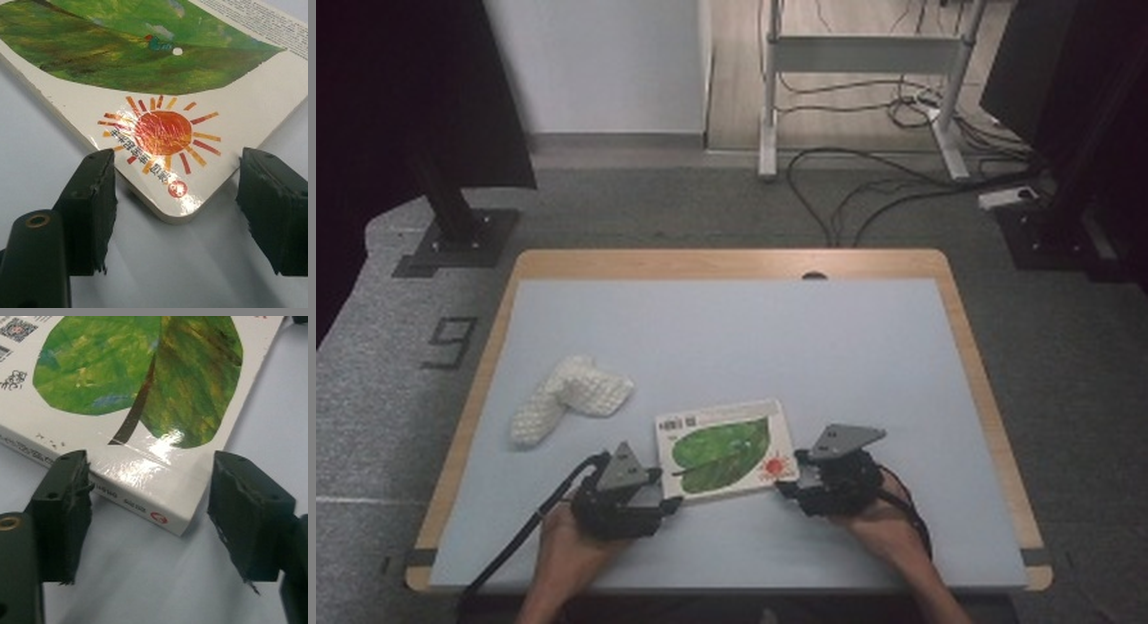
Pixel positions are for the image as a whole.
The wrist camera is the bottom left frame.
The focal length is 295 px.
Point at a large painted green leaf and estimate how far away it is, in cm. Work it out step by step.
Position in the image: (136, 362)
Edge pixels: (37, 365), (148, 365)
Size in pixels = 148 - 37 = 111 px
Actual size ≈ 4.9 cm
Depth = focal length · actual size / size in pixels = 295 · 4.9 / 111 = 13.0 cm
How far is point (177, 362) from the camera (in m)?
0.135
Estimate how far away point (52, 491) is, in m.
0.074
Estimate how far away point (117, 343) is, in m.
0.139
